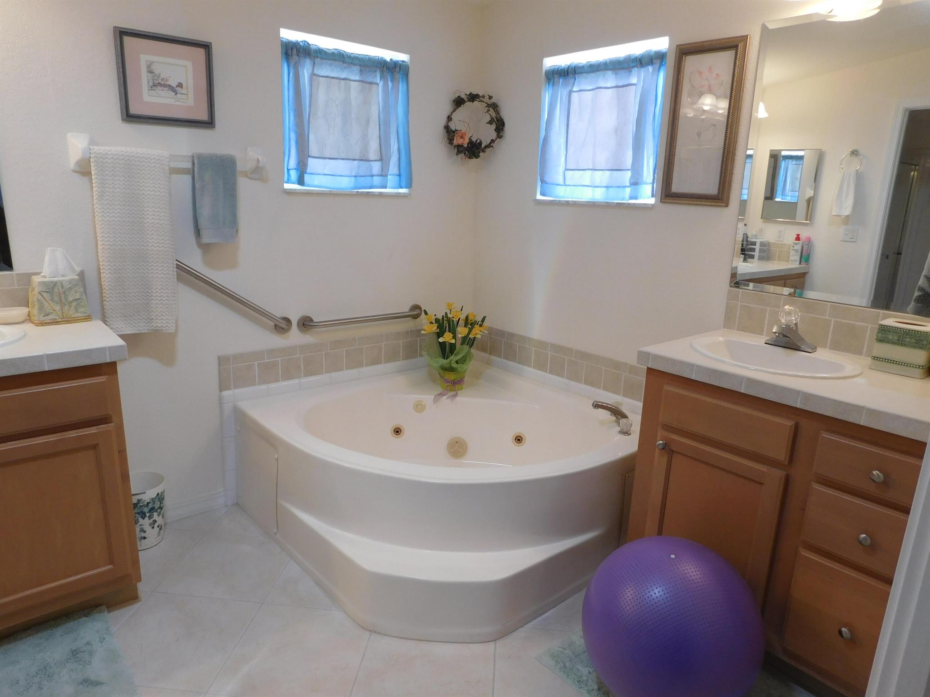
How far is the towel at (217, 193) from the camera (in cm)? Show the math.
Opposite edges: (214, 153), (215, 243)
Real span ≈ 35.1 cm
Apparent span = √((215 − 214)² + (243 − 153)²) = 90 px
Focal length ≈ 620 px
Depth = focal length × real span ÷ apparent span = 620 × 35.1 ÷ 90 = 241.8 cm
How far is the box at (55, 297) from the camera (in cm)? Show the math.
Opposite edges: (27, 303), (88, 303)
Real span ≈ 20.6 cm
Apparent span = 88 − 27 = 61 px
Depth = focal length × real span ÷ apparent span = 620 × 20.6 ÷ 61 = 209.4 cm
